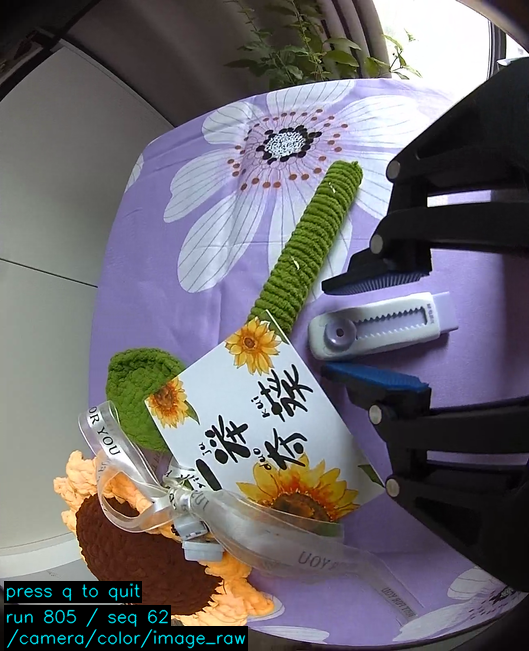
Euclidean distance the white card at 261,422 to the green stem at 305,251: 87mm
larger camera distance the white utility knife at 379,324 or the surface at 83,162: The surface at 83,162
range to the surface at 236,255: 164mm
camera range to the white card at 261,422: 111mm
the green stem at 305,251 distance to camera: 122mm
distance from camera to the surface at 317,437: 104mm
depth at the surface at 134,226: 221mm
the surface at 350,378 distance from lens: 98mm
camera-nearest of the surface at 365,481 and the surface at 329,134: The surface at 365,481
